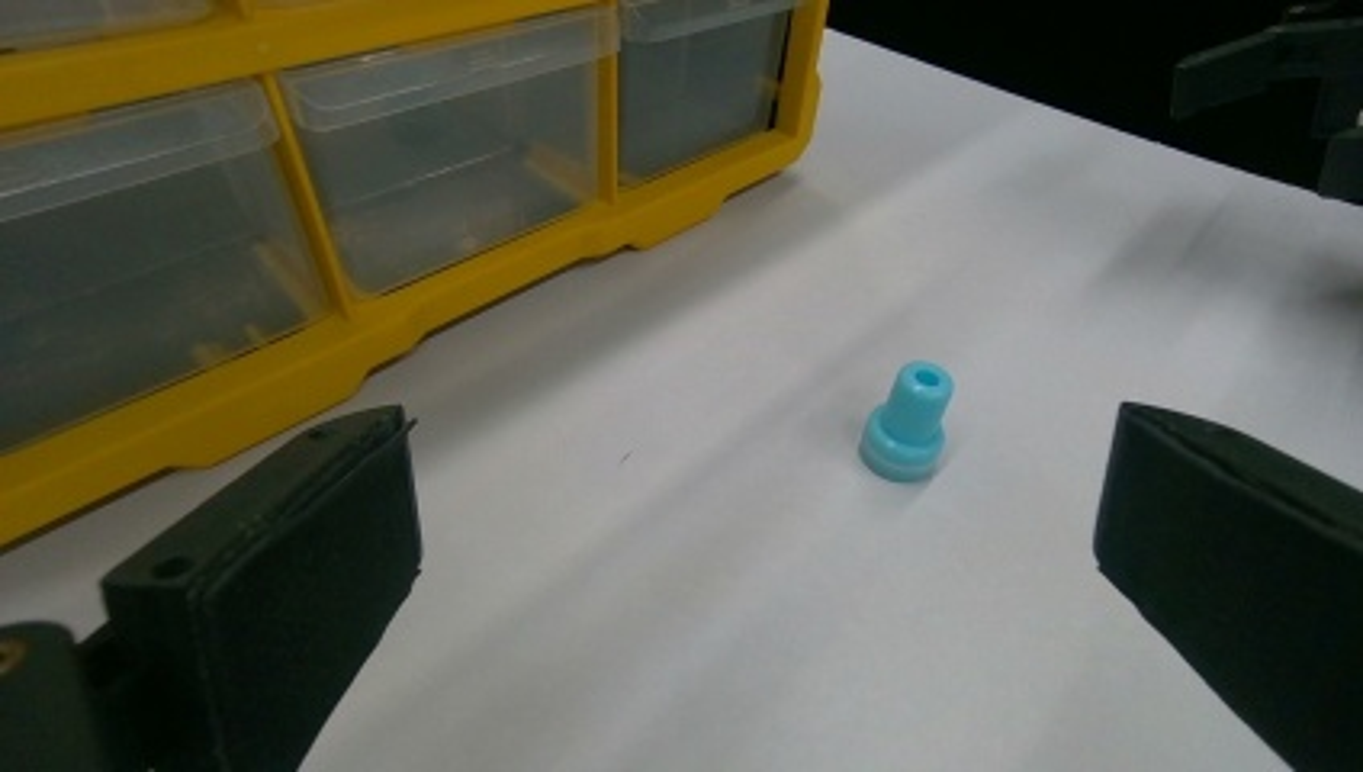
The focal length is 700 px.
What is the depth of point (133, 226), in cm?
18.2
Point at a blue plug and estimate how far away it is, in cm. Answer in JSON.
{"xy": [908, 422], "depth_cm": 22.2}
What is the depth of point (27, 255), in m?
0.169
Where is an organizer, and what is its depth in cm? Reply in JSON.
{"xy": [403, 242], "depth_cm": 24.3}
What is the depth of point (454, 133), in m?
0.235
